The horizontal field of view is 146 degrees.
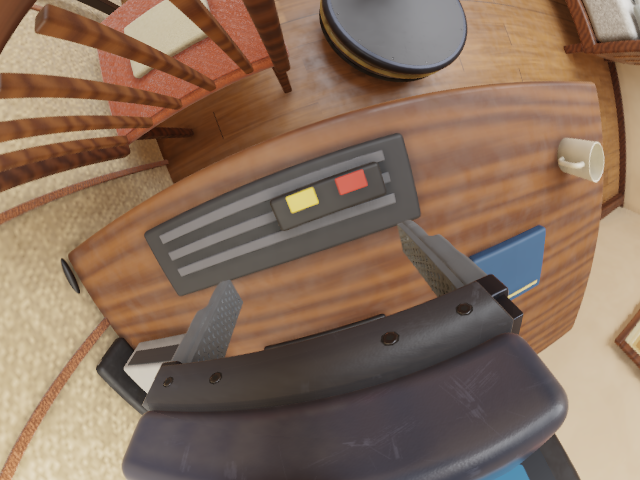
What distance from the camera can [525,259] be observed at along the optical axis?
413 millimetres

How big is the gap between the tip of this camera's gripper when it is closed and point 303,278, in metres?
0.280

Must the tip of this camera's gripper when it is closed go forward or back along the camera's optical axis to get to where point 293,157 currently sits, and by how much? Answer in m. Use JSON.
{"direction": "forward", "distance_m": 0.197}

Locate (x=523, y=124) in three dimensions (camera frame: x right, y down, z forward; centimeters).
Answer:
(38.8, -22.0, 33.3)

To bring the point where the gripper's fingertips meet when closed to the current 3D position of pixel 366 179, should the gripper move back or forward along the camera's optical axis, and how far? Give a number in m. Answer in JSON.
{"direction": "forward", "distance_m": 0.174}

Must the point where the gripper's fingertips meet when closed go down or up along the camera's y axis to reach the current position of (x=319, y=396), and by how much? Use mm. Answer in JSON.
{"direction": "down", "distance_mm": 19}

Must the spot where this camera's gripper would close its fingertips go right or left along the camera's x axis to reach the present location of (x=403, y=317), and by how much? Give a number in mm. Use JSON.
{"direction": "right", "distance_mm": 25}

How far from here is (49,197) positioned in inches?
13.68

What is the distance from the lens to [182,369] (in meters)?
0.068

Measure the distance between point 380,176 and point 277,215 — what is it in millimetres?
151

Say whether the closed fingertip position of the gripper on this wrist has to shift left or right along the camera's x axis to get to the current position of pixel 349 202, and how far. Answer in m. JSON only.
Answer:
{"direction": "right", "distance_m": 0.044}

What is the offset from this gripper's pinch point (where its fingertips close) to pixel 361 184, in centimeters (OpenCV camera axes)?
(5.8, -9.0, 17.1)

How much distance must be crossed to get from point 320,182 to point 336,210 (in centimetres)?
4.5

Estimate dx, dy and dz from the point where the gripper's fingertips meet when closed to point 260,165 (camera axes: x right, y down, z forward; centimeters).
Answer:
(-8.5, -12.7, 19.9)

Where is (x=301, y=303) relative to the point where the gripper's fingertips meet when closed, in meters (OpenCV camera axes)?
(-0.031, 0.100, 0.295)

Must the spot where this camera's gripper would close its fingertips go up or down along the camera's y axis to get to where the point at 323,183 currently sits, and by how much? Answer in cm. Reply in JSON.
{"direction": "up", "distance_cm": 9.2}

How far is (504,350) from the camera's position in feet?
0.128

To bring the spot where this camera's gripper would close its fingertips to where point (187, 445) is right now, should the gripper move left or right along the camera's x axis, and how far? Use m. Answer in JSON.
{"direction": "left", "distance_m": 0.029}

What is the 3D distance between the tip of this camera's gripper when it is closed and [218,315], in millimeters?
65

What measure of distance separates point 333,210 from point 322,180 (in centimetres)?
4.4
